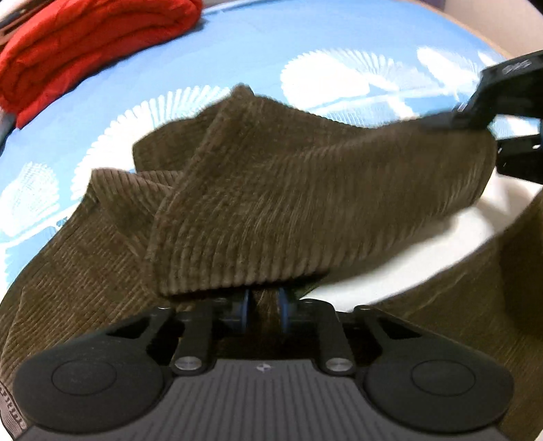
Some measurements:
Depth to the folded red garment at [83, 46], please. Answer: Roughly 35.9 centimeters.
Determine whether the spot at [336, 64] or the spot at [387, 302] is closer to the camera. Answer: Going with the spot at [387, 302].
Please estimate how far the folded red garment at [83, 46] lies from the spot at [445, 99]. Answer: Somewhere around 72.8 centimeters.
